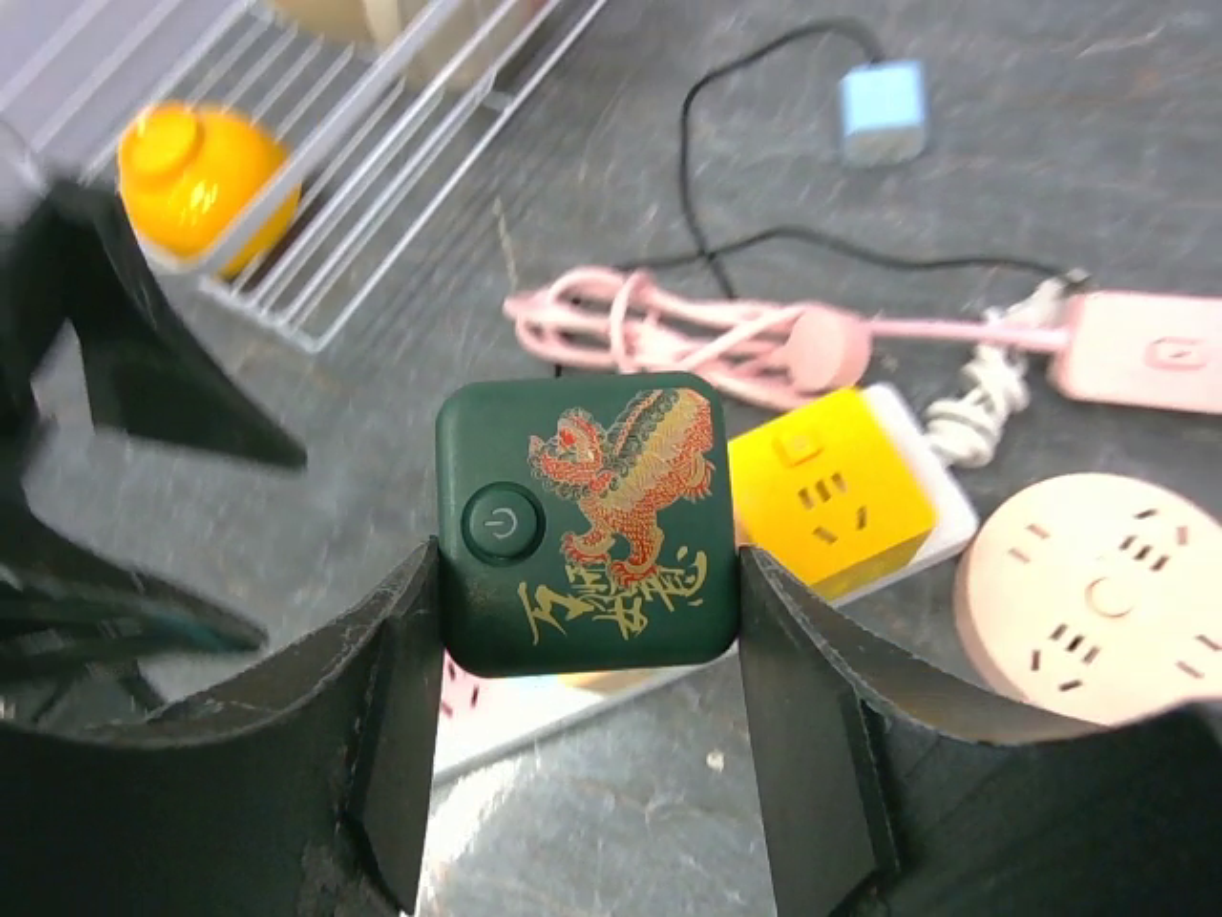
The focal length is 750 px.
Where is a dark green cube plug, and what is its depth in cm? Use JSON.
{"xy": [583, 522], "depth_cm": 13.9}
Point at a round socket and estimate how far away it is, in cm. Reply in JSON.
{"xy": [1108, 595], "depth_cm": 27.9}
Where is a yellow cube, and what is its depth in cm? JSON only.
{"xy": [831, 488], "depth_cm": 25.7}
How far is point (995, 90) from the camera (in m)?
0.411
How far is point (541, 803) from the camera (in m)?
0.325
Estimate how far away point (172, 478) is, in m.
0.437
